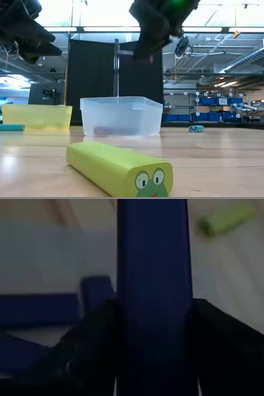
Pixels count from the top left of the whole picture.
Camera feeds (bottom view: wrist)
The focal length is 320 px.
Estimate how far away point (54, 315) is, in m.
0.24
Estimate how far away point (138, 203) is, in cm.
10.9
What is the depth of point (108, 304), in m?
0.10
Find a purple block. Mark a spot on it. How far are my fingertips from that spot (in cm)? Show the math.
Where the fingertips would meet: at (155, 311), depth ≈ 10.9 cm
Purple block: at (150, 275), depth ≈ 10.2 cm
Forward = object depth − fingertip depth = 10.2 − 10.9 = -0.7 cm
Right of the fingertips ≈ -0.2 cm
Down from the fingertips ≈ -1.3 cm
Straight-line distance = √(forward² + right² + down²) = √((-0.7)² + (-0.2)² + (-1.3)²) = 1.5 cm
